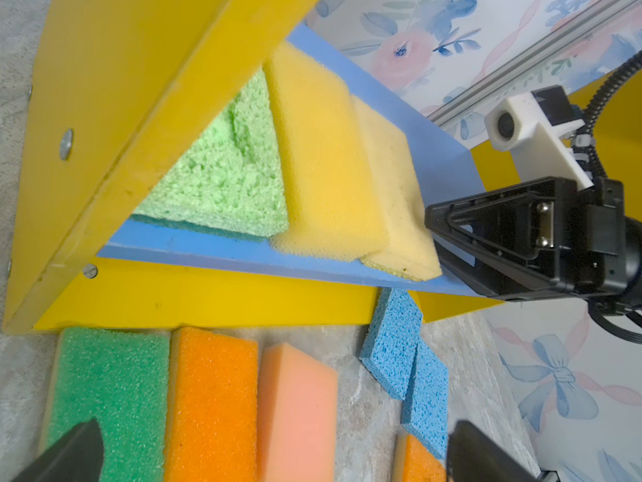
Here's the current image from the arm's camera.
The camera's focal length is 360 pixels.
Q1. is the orange sponge at (211, 427) closer than 49 centimeters to the camera
Yes or no?
A1. yes

Q2. Tell me how much more distant point (457, 93) is than point (162, 129).
A2. 82.1 centimeters

Q3. Would you say the dark green sponge at (111, 422) is behind the peach sponge at (297, 422), depth-wise, from the camera's view? Yes or no?
A3. no

Q4. Tell me how far into the scene point (517, 408) sits, measured from the camera.
A4. 72.8 centimeters

